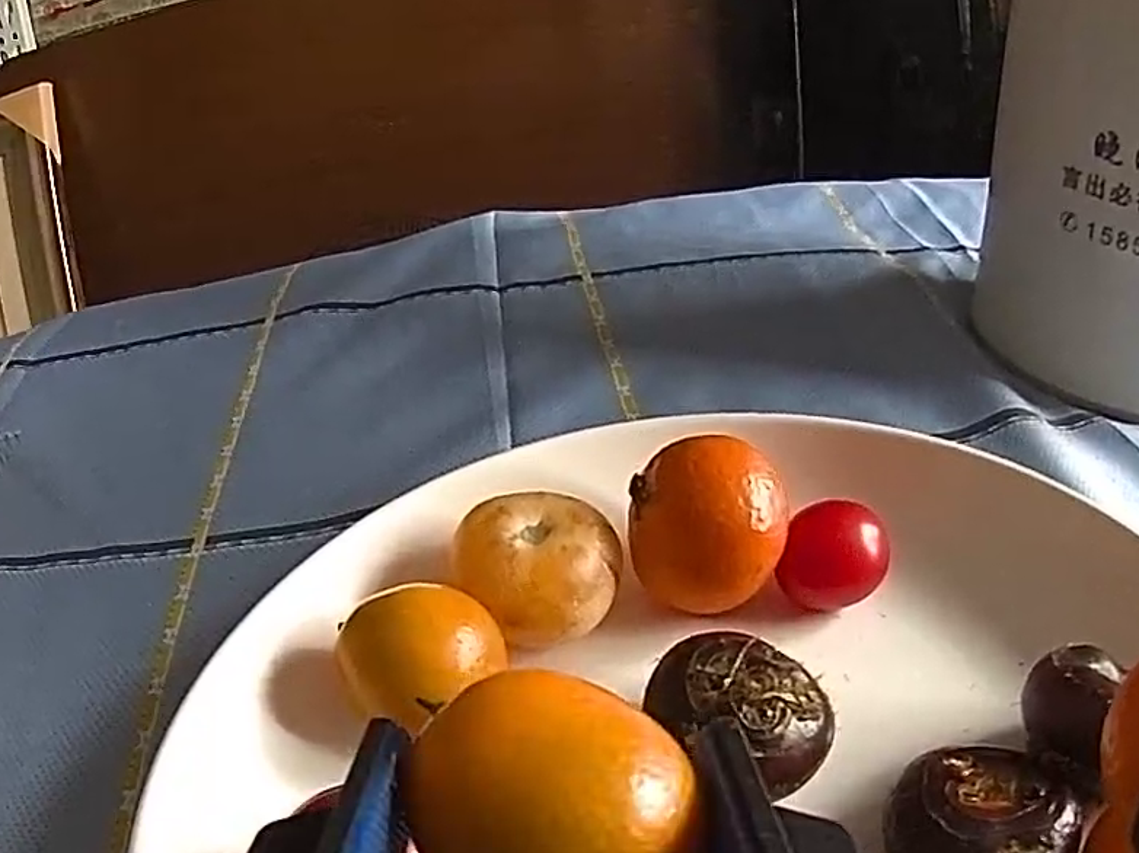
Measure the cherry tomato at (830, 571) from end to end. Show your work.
Actual span ≈ 3.0 cm
Endpoints: (819, 611), (852, 501)
Span in the image = √((852 − 819)² + (611 − 501)²) = 115 px
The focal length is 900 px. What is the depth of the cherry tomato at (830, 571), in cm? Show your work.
Depth = focal length × actual span / span in the image = 900 × 3.0 / 115 = 23.5 cm
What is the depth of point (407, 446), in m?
0.328
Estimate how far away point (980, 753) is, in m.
0.168
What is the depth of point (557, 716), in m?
0.106
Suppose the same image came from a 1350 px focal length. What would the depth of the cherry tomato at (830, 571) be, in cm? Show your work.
Depth = focal length × actual span / span in the image = 1350 × 3.0 / 115 = 35.2 cm
